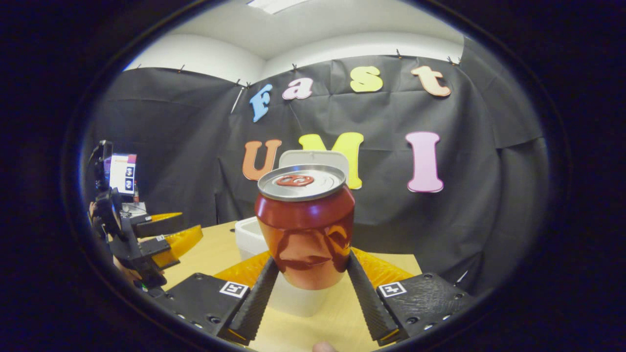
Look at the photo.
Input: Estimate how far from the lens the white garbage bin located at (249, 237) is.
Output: 24.6 centimetres
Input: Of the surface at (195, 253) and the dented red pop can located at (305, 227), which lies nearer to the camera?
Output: the dented red pop can located at (305, 227)
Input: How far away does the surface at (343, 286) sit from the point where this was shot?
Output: 42.2 centimetres
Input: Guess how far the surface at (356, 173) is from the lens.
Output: 68.9 centimetres
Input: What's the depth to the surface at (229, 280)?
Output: 7.3 centimetres
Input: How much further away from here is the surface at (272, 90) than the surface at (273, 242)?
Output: 86.4 centimetres
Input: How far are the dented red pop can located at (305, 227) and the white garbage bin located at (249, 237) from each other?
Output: 22.0 centimetres
